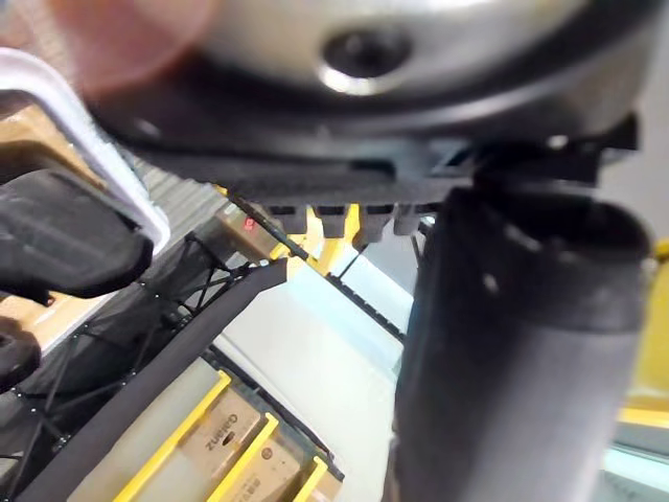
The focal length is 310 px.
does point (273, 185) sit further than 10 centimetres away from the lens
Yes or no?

no

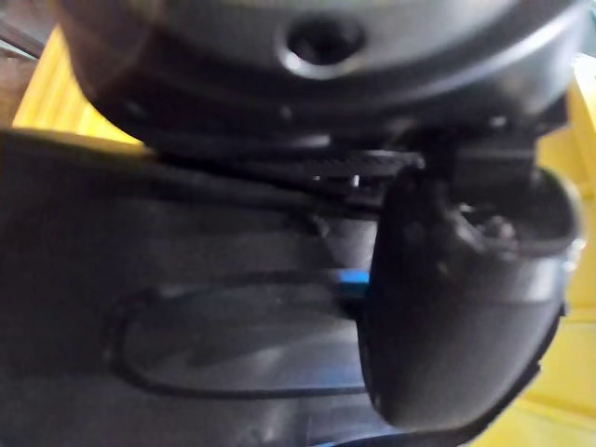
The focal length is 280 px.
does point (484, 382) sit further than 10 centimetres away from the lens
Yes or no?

no

